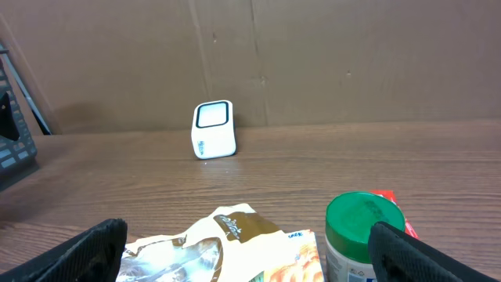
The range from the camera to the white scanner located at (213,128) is 0.53m.
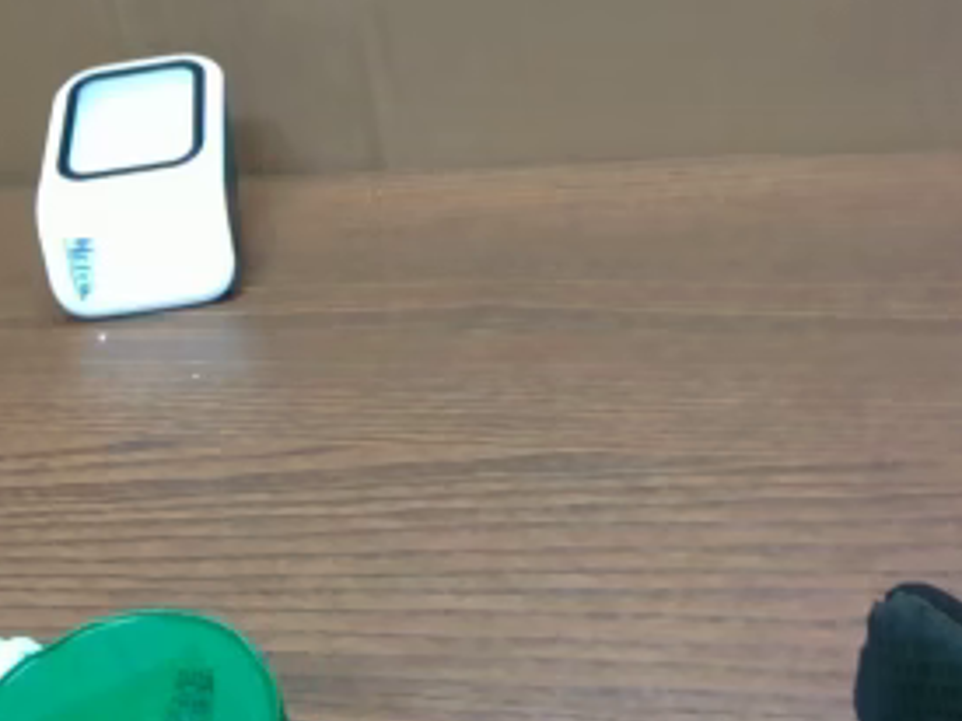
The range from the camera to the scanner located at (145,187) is 0.52m.
